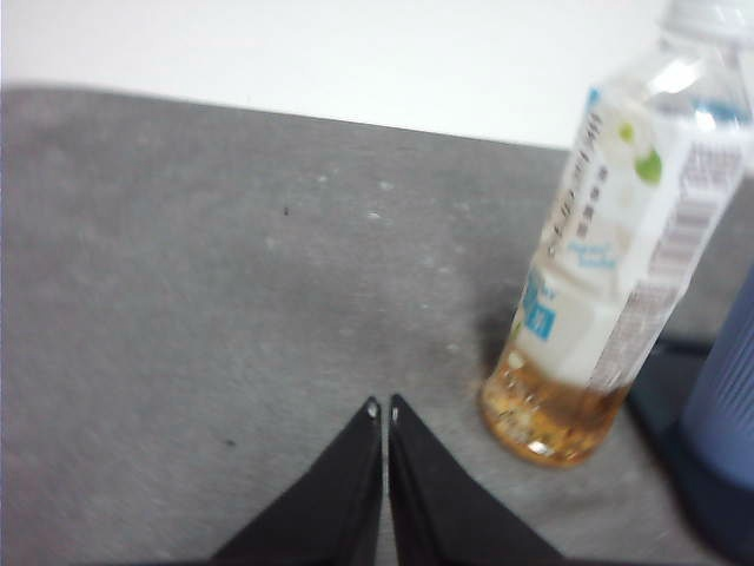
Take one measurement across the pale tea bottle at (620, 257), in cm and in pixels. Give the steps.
Real size ≈ 19.5 cm
Edges: (545, 465), (703, 33)
Size in the image = √((703 − 545)² + (465 − 33)²) = 460 px
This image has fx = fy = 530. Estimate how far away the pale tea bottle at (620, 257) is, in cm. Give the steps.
Depth = focal length × real size / size in the image = 530 × 19.5 / 460 = 22.5 cm
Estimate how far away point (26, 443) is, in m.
0.233
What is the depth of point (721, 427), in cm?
27.5
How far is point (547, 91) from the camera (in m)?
0.673
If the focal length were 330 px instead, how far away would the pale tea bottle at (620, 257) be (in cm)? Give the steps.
Depth = focal length × real size / size in the image = 330 × 19.5 / 460 = 14.0 cm
